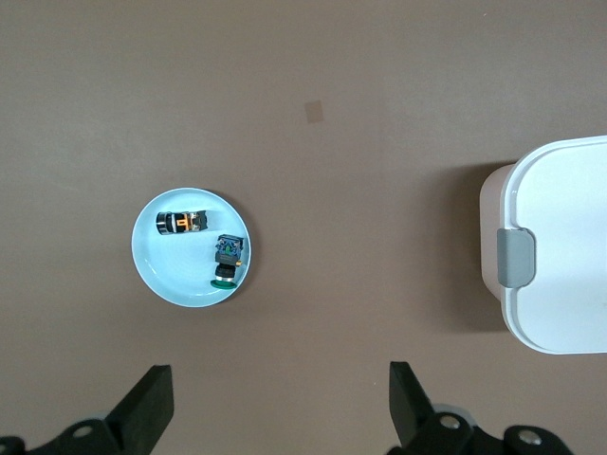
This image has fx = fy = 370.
the light blue plate at (176, 274) measured width: 18 cm.
the white box at (559, 246) camera range: 39 cm.
line length the white box at (559, 246) to the light blue plate at (176, 274): 52 cm.
the orange switch at (184, 221) observed depth: 53 cm.
